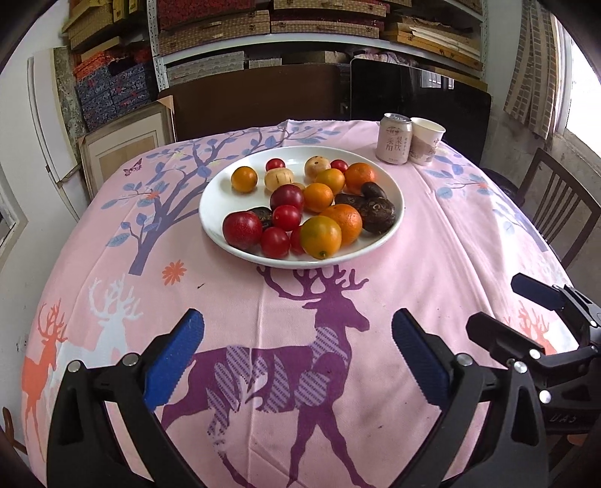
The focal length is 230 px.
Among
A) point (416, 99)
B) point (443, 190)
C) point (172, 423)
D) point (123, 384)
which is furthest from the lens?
point (416, 99)

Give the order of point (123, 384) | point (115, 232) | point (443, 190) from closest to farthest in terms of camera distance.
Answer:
point (123, 384), point (115, 232), point (443, 190)

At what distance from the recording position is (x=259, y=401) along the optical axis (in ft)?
0.493

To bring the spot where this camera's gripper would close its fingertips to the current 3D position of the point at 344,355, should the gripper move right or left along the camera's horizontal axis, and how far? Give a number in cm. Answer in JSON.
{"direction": "right", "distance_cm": 3.9}

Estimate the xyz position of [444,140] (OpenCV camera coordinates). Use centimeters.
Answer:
(84.6, -61.4, 103.2)

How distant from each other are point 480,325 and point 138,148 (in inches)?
51.88

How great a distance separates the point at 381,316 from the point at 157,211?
341mm

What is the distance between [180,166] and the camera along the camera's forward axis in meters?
0.409

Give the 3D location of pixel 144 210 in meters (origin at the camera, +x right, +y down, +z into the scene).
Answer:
(-0.253, -0.061, 0.319)

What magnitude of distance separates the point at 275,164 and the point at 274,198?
105mm

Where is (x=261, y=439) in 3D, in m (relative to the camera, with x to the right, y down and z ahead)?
(-0.027, 0.144, 0.128)

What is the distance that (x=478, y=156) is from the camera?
1079mm

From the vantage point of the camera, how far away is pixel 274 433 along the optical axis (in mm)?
131

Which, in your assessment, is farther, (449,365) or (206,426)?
(206,426)

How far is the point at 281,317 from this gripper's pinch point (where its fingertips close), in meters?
0.075

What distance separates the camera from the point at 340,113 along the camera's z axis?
3.300 ft

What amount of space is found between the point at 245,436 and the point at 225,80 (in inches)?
47.20

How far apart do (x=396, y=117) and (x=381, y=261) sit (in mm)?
294

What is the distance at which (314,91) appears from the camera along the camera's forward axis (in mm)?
919

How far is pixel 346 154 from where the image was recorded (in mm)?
347

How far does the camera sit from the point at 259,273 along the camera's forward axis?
0.231 metres

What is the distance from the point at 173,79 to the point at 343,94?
85.8 cm

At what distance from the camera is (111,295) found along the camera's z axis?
0.208 m

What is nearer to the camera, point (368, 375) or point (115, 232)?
point (368, 375)

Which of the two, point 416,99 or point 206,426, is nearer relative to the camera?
point 206,426

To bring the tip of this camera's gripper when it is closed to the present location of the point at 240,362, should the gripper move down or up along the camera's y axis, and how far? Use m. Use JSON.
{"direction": "down", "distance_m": 0.062}

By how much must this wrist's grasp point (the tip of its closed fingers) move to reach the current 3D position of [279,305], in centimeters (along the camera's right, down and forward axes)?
(-1.6, 1.8, 7.5)
